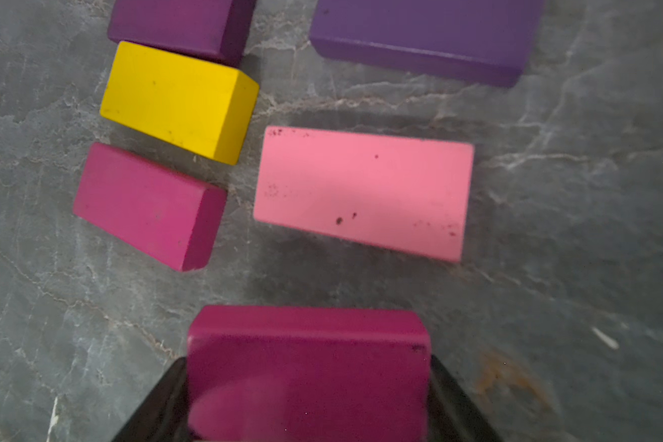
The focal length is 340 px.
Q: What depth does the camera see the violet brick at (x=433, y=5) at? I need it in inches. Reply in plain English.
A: Looking through the camera, the violet brick at (x=433, y=5) is about 3.6 inches away.
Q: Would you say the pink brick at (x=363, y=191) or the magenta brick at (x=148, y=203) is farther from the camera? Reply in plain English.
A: In terms of distance to the camera, between the pink brick at (x=363, y=191) and the magenta brick at (x=148, y=203) the larger belongs to the magenta brick.
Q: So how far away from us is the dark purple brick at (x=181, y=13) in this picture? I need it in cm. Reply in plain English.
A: From where the picture was taken, the dark purple brick at (x=181, y=13) is about 12.6 centimeters away.
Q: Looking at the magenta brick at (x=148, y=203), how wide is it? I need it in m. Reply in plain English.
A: The magenta brick at (x=148, y=203) measures 0.030 meters across.
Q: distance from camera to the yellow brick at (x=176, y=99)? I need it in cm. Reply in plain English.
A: The yellow brick at (x=176, y=99) has a depth from the camera of 12.3 centimeters.
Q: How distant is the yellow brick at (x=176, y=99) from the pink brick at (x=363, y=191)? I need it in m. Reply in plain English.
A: The distance from the pink brick at (x=363, y=191) to the yellow brick at (x=176, y=99) is 0.075 meters.
